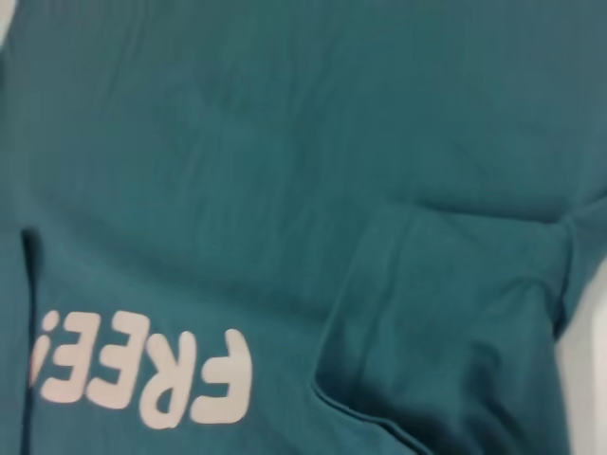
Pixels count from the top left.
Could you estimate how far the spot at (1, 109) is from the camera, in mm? I'd estimate 503 mm.
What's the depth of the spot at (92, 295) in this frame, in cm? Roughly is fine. Somewhere near 36 cm.
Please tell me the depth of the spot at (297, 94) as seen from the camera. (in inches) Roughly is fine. 13 in from the camera.
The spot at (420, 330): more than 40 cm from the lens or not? no
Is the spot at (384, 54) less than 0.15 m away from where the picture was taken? no
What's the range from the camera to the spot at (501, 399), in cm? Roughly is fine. Approximately 22 cm.
